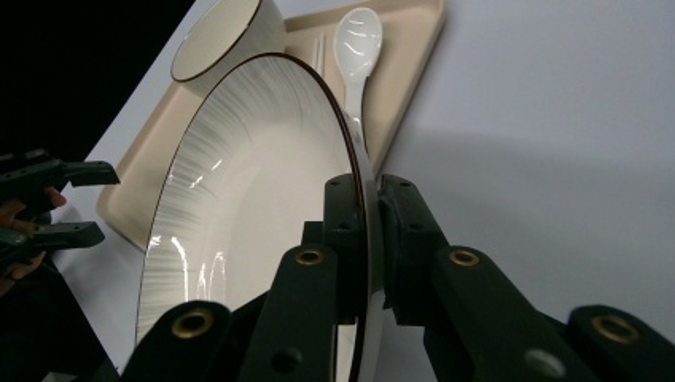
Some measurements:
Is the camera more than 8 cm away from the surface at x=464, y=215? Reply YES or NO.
YES

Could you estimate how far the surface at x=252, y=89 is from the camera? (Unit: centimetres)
Somewhere near 19.4 cm.

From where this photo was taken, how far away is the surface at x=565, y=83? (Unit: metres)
About 0.177 m.

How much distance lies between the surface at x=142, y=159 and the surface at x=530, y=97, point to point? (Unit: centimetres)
approx 42.5 cm

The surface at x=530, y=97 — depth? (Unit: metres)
I'd say 0.184 m.

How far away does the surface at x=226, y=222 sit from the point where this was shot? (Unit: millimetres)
Somewhere near 219 mm.

